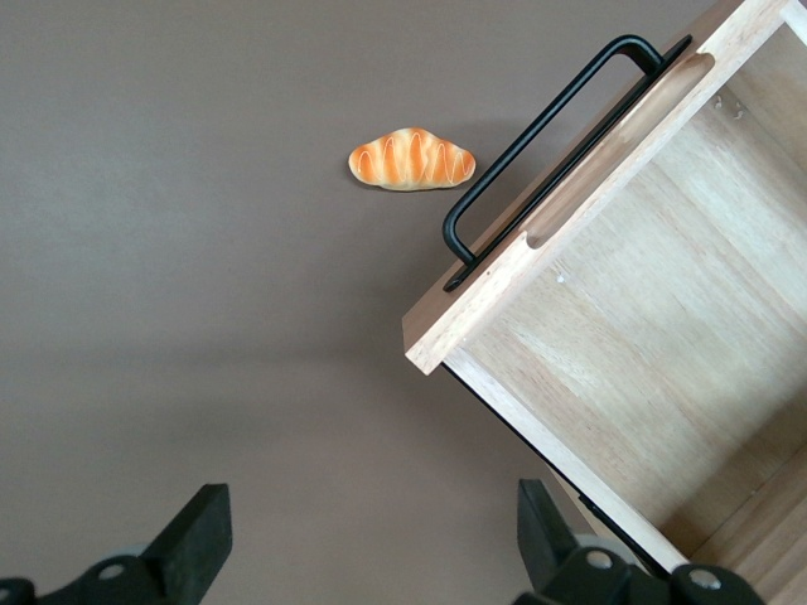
Lining up with the handle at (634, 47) — what's the left/right and up/down move for the gripper? Answer in mm. -> Right by 146 mm; up by 183 mm.
Along the gripper's axis, how far is the handle ahead of the jaws? Answer in mm. -> 151 mm.
